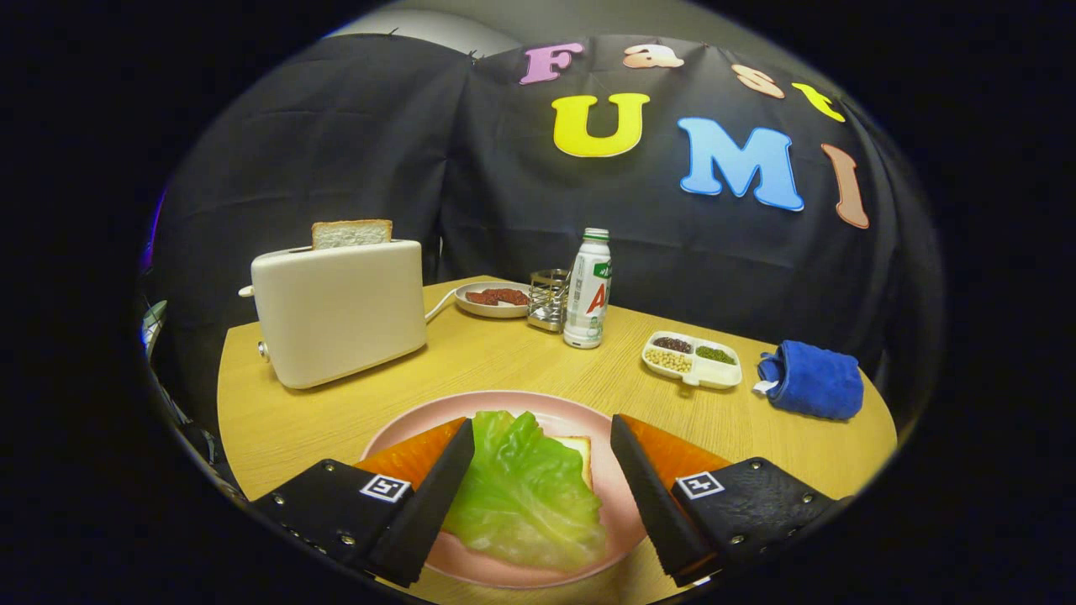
(1) From the camera's view, to reach the cream toaster, which way must the white bottle travel horizontally?
A: right
B: left
Solution: B
(2) To reach the cream toaster, does the pink plate at x=538, y=404 need to go left or right, judging by the image?
A: left
B: right
Solution: A
(3) Is the white bottle too wide to fit between gripper fingers that open to 0.097 meters?
A: No
B: Yes
Solution: A
(4) which way does the metal holder at x=549, y=299 need to move to get to the cream toaster? left or right?
A: left
B: right
Solution: A
